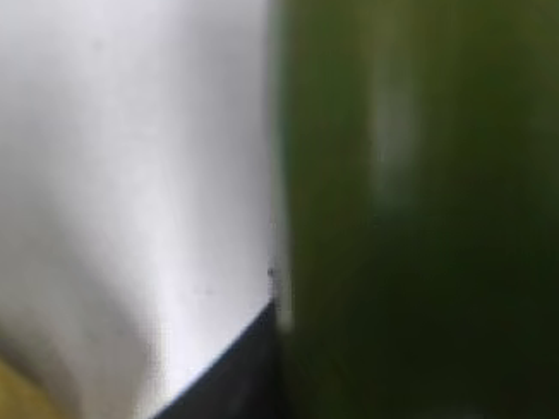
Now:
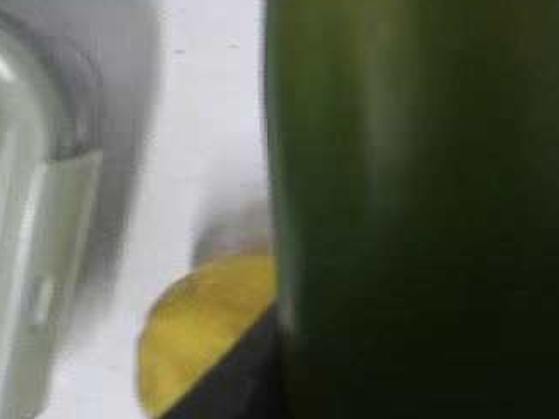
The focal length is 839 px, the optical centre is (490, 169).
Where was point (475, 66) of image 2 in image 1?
moved
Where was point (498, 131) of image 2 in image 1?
moved
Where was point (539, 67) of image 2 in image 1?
moved
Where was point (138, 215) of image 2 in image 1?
out of view
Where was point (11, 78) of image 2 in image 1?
out of view
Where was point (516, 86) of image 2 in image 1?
moved
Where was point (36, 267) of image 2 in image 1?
out of view
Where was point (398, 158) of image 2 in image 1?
moved
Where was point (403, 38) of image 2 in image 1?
moved
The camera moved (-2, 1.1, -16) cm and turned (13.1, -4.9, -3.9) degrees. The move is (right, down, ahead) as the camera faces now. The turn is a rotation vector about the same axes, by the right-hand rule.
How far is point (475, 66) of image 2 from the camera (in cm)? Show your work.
Same point in image 1: it moved, so can't triangulate
Estimated depth ≈ 7.6 cm
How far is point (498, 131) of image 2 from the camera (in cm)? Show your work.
Same point in image 1: it moved, so can't triangulate
Estimated depth ≈ 7.7 cm
